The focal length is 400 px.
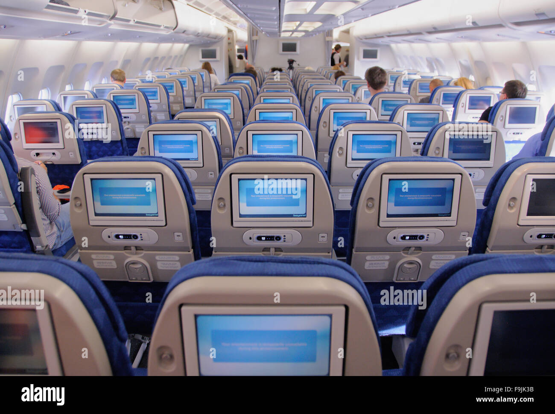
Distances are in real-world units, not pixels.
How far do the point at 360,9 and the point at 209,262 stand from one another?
7614mm

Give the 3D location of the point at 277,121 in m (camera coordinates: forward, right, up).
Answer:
(3.65, 0.00, 0.78)

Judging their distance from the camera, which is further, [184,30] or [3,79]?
[184,30]

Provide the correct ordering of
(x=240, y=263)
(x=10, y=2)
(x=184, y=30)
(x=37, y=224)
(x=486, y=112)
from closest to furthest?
1. (x=240, y=263)
2. (x=37, y=224)
3. (x=10, y=2)
4. (x=486, y=112)
5. (x=184, y=30)

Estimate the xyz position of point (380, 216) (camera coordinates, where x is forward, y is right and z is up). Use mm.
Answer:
(2057, 526, -49)

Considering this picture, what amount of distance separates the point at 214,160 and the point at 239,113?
118 inches

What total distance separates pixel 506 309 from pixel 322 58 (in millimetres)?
23119

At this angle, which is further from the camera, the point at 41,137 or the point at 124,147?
the point at 124,147

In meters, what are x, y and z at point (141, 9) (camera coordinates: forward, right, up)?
(9.53, -3.22, 4.67)

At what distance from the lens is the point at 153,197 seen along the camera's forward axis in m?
2.07

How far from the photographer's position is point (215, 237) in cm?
211

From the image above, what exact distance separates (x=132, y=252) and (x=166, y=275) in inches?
8.9

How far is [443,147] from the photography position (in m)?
3.39

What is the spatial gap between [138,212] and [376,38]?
1505 centimetres

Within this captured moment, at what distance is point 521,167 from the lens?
1.96m

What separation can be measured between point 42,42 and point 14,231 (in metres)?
6.94

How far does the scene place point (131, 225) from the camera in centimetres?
213

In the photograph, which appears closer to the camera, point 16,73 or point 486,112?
point 486,112

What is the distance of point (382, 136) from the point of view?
3.52 metres

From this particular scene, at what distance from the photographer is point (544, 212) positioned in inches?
80.4

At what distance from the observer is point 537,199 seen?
202 centimetres

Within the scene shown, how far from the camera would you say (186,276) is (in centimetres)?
89

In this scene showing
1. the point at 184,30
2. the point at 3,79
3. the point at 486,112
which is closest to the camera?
the point at 486,112
